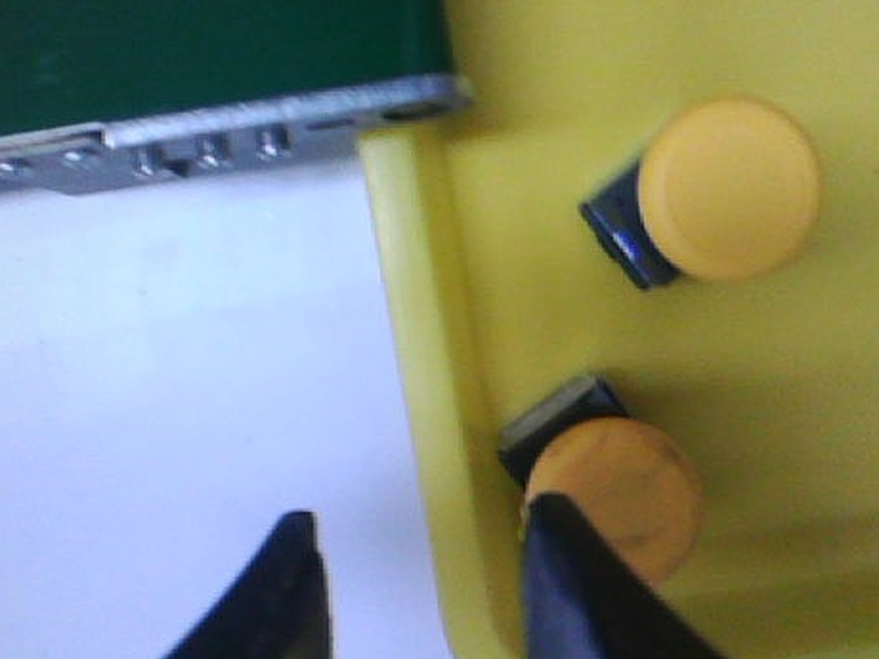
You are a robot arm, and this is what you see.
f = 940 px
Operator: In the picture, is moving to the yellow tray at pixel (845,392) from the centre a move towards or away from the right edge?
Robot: towards
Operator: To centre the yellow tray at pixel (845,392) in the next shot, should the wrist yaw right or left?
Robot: right
